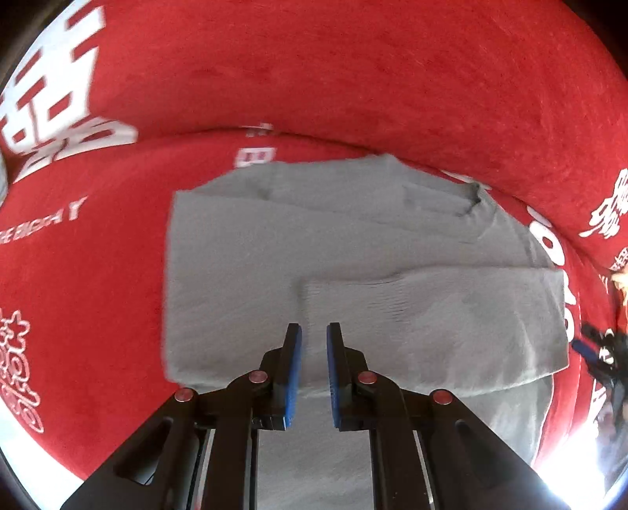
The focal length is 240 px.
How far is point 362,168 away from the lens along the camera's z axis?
0.710 ft

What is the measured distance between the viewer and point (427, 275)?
7.84 inches

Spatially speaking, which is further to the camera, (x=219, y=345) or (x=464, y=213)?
(x=464, y=213)

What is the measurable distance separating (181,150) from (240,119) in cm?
7.2

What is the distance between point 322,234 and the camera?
192 millimetres

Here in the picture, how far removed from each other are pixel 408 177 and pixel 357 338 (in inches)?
6.64

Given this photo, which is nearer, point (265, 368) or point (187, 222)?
point (265, 368)

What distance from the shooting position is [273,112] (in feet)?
0.615

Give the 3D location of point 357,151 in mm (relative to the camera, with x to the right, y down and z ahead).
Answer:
(47, -123, 235)

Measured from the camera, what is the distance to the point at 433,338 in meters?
0.184

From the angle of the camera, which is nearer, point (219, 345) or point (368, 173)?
point (219, 345)

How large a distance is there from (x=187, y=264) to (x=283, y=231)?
0.264ft

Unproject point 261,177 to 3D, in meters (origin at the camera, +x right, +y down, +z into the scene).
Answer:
(-0.045, -0.078, 0.200)

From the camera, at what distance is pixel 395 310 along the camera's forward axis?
184mm

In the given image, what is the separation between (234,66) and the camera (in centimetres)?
12.9

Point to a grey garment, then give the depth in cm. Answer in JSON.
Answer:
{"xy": [255, 255], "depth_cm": 17.9}

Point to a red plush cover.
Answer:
(98, 294)

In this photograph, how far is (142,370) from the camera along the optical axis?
0.500ft

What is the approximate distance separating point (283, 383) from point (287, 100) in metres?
0.205
